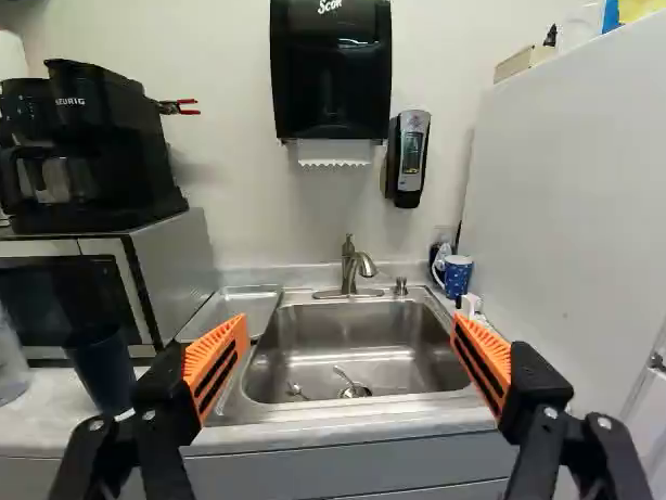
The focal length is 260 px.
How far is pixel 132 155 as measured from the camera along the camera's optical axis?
63.2 cm

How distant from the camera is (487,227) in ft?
2.502

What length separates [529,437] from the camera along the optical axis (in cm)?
8.7

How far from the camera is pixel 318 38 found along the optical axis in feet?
1.969

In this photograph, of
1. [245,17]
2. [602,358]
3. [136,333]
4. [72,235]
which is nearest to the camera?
[602,358]

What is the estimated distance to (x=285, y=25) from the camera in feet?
1.941

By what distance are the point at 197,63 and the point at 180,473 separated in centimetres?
102.5

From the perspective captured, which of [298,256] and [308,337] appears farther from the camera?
[298,256]

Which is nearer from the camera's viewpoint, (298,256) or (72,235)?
(72,235)

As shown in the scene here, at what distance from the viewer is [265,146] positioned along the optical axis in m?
0.890

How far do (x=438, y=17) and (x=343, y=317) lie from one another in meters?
0.979

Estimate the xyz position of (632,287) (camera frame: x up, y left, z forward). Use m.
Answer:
(-0.059, -0.468, 0.363)

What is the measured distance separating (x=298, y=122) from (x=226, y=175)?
378 millimetres

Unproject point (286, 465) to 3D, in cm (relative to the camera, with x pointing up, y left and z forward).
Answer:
(-40.5, 8.6, 46.8)

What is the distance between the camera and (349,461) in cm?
46.9

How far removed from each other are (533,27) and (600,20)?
1.414 feet

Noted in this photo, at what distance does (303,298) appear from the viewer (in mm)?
930

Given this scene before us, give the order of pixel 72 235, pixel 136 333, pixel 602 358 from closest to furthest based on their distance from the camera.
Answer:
pixel 602 358 → pixel 72 235 → pixel 136 333

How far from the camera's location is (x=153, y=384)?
0.109 metres

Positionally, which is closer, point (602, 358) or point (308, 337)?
point (602, 358)

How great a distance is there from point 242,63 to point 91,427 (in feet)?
3.179

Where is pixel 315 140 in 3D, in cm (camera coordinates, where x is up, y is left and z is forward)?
(29.1, 4.6, 70.6)

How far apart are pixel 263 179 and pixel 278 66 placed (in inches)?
14.67
